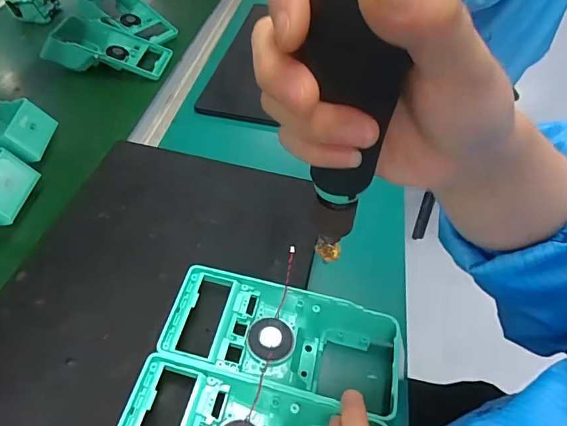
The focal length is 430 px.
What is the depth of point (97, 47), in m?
0.633
